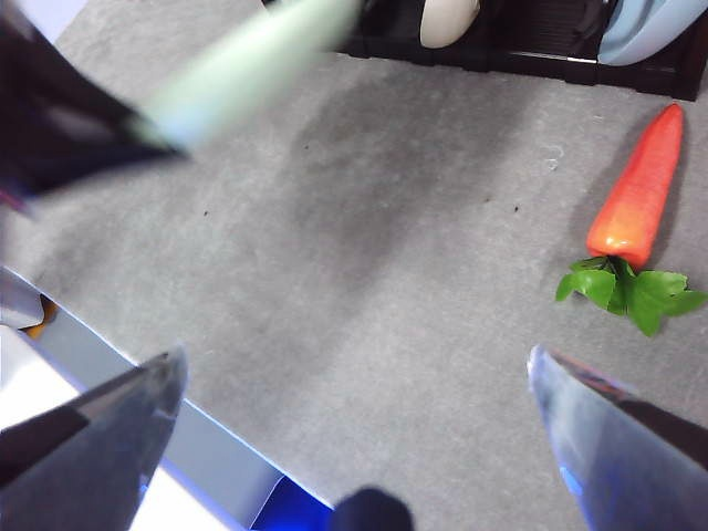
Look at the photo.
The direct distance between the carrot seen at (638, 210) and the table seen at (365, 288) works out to 20.3 cm.
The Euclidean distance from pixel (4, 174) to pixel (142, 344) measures 29.2 cm.
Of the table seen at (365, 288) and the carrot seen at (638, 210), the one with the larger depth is the table.
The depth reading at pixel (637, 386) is 31.2 cm.
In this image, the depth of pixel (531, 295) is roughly 35.9 cm.
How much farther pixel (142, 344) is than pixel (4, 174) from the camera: 26.3 cm.
